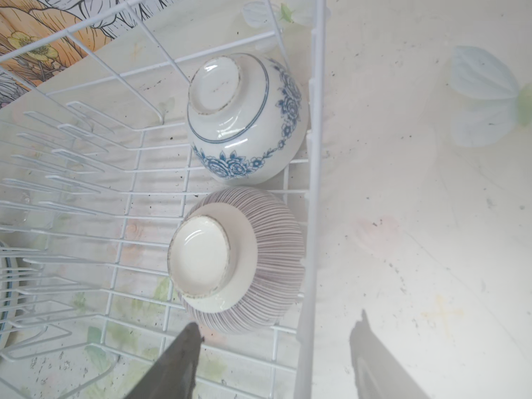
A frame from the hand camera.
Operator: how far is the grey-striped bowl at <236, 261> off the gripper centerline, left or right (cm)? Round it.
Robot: 2 cm left
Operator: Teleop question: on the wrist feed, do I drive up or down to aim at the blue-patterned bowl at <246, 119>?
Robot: Up
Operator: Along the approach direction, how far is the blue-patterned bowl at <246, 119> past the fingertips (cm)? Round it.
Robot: Around 12 cm
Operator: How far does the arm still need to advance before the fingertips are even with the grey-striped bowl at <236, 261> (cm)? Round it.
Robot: Around 6 cm
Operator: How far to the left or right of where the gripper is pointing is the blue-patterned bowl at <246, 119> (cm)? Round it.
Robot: 2 cm left
